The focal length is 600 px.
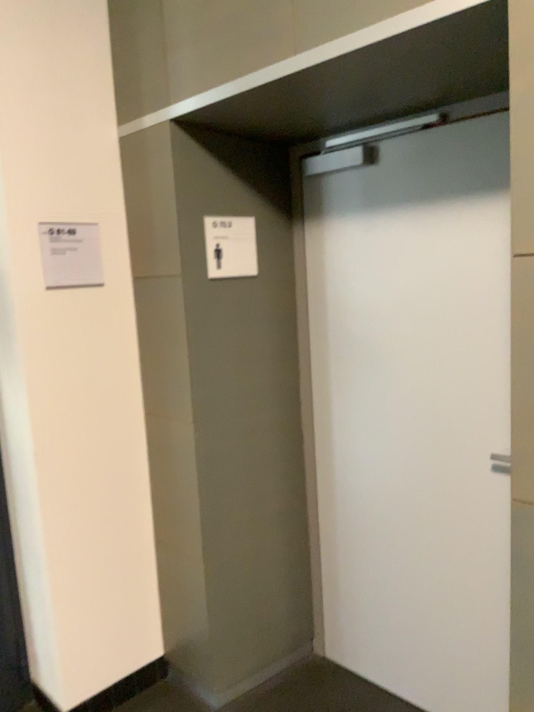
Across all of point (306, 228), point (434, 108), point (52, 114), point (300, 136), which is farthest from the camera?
point (306, 228)

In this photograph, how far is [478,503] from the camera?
1.87 metres

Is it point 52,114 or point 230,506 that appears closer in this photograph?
point 52,114

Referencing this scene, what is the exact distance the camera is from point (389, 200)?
6.45ft

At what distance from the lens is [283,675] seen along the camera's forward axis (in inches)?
92.4

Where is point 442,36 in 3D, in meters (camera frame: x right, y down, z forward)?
(0.39, -0.69, 1.32)

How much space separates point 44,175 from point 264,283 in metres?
0.83

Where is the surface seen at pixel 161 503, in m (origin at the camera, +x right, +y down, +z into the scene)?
(-0.40, 0.60, 2.31)

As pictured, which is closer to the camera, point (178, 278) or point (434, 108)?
point (434, 108)

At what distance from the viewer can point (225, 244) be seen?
2.08m

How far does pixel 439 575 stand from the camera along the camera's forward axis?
202 centimetres

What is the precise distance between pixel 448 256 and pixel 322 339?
1.99 feet

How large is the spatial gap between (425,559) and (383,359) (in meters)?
0.70

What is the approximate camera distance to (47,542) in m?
2.06

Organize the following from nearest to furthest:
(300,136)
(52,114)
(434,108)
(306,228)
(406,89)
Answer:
(406,89), (434,108), (52,114), (300,136), (306,228)

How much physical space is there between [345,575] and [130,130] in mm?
1844

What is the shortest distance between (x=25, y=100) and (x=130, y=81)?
36 cm

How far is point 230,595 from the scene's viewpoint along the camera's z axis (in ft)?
7.21

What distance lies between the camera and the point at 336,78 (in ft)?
5.10

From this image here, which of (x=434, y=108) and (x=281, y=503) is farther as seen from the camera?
(x=281, y=503)

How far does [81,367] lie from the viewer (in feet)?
6.84

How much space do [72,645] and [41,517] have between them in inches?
19.3

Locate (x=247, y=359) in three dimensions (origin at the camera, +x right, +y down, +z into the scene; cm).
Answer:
(-7, 4, 218)
